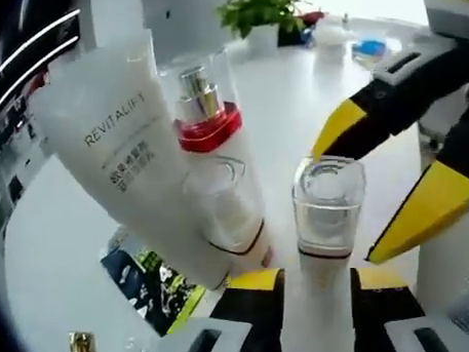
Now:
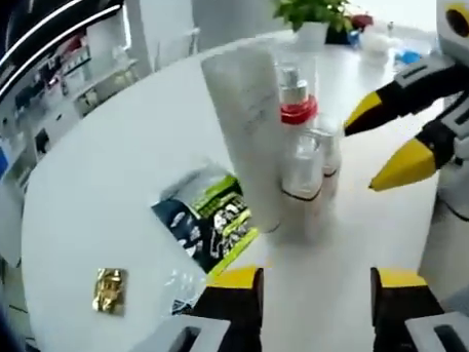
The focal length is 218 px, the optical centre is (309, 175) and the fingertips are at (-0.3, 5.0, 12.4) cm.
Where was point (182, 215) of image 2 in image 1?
[128, 269]
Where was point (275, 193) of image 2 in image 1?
[202, 246]
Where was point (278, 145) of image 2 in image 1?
[182, 188]
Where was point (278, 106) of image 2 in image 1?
[174, 129]
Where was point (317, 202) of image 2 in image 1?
[258, 252]
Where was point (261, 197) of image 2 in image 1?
[182, 258]
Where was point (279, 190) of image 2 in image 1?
[206, 242]
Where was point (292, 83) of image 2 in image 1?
[196, 91]
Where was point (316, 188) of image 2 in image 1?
[251, 236]
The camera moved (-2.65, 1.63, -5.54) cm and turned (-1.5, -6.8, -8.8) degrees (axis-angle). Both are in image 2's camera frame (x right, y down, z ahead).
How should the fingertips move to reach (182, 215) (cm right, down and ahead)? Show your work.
In image 1: (128, 269)
Lens distortion: too large to triangulate
Depth by eye ≈ 23.8 cm
Right of the camera ≈ -16.0 cm
Down from the camera ≈ 5.0 cm
From the fingertips = (right, down, depth) - fingertips = (-16.0, 5.0, 23.8) - (-0.3, 5.0, 12.4) = (-15.7, 0.0, 11.4) cm
If I closed now, would that point be between the fingertips? no
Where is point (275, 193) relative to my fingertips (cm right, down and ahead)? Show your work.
In image 1: (202, 246)
Lens distortion: too large to triangulate
Depth by eye ≈ 16.5 cm
Right of the camera = (x - centre x) × depth / focal length = (275 - 309) × 16.5 / 218 = -2.6 cm
Down from the camera = (y - centre y) × depth / focal length = (193 - 175) × 16.5 / 218 = 1.4 cm
From the fingertips = (right, down, depth) - fingertips = (-2.6, 1.4, 16.5) - (-0.3, 5.0, 12.4) = (-2.3, -3.6, 4.1) cm
If I closed now, would that point be between the fingertips? no
